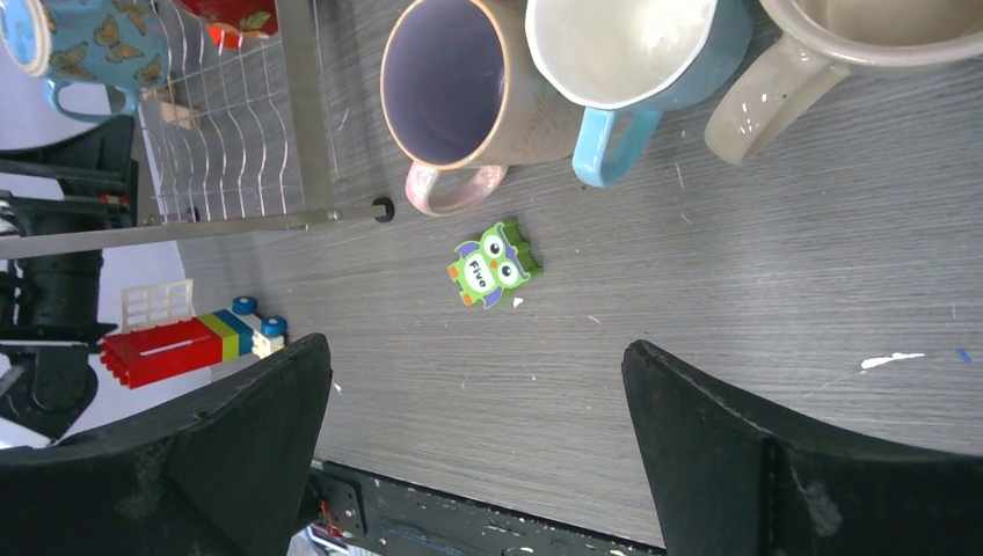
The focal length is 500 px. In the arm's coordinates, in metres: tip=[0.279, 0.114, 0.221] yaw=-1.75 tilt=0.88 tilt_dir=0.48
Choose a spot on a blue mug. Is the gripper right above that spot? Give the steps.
Blue mug: at (588, 34)
Going straight down, the gripper lands at: (680, 253)
Offset right in the image ≈ -0.021 m
Offset up in the image ≈ 0.112 m
Image right, in the arm's axes = (cos(yaw), sin(yaw)) = (cos(-1.75), sin(-1.75)) = (-0.178, -0.984)
Image up, in the arm's axes = (-sin(yaw), cos(yaw)) = (0.984, -0.178)
Move = offset right × image right + offset up × image up = -0.021 × (-0.178, -0.984) + 0.112 × (0.984, -0.178) = (0.114, 0.001) m
New position = tip + move = (0.279, 0.114) + (0.114, 0.001) = (0.393, 0.115) m
Length of the move = √(0.114² + 0.001²) = 0.114 m
Lined up (within 0.02 m)? 0.114 ≥ 0.02, so no
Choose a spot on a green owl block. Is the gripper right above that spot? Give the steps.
Green owl block: at (493, 269)
Going straight down, the gripper lands at: (680, 253)
Offset right in the image ≈ -0.131 m
Offset up in the image ≈ -0.022 m
Image right, in the arm's axes = (cos(yaw), sin(yaw)) = (cos(-1.75), sin(-1.75)) = (-0.178, -0.984)
Image up, in the arm's axes = (-sin(yaw), cos(yaw)) = (0.984, -0.178)
Move = offset right × image right + offset up × image up = -0.131 × (-0.178, -0.984) + (-0.022) × (0.984, -0.178) = (0.002, 0.133) m
New position = tip + move = (0.279, 0.114) + (0.002, 0.133) = (0.281, 0.247) m
Length of the move = √(0.002² + 0.133²) = 0.133 m
Lined up (within 0.02 m)? 0.133 ≥ 0.02, so no
